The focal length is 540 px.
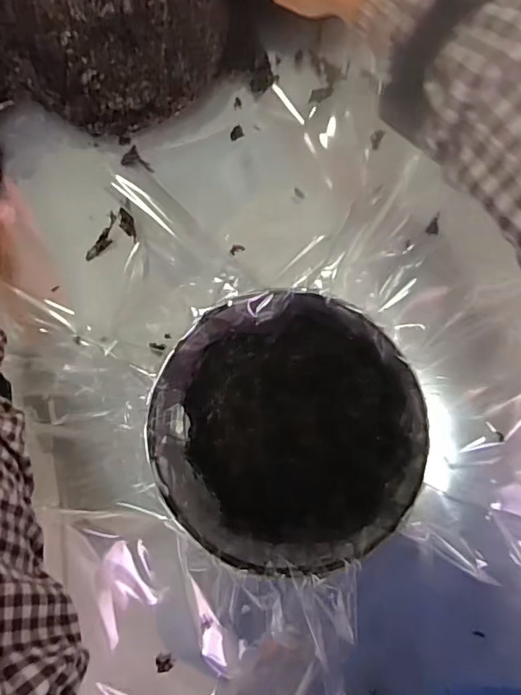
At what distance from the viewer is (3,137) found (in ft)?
1.625

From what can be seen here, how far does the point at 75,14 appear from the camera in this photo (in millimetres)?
432

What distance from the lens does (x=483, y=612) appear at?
0.458 meters

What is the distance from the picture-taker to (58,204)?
20.10 inches

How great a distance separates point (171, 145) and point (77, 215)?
0.110 m

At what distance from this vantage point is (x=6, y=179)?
1.669 feet

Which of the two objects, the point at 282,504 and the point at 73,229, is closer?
the point at 282,504

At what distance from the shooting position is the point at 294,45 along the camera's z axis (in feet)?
1.535

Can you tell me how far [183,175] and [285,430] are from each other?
24.9 centimetres

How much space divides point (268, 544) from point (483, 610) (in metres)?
0.206

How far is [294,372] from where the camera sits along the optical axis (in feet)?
1.463

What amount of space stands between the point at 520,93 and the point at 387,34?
0.275 feet

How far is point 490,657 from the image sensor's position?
1.461 feet

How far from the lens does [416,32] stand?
27.1 cm

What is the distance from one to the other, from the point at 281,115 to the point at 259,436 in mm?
287

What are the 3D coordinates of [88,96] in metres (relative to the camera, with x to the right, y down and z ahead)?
(-0.147, -0.215, 0.459)

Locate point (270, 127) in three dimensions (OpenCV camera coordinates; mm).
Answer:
(9, -201, 490)

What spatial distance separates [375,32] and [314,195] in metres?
0.219

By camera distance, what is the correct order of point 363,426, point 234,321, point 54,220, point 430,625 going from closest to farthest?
point 234,321 < point 363,426 < point 430,625 < point 54,220

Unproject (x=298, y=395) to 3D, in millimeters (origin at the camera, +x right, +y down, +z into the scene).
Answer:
(31, 40, 444)

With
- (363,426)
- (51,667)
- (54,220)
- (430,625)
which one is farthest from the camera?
(54,220)

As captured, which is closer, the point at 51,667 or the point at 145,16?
the point at 51,667
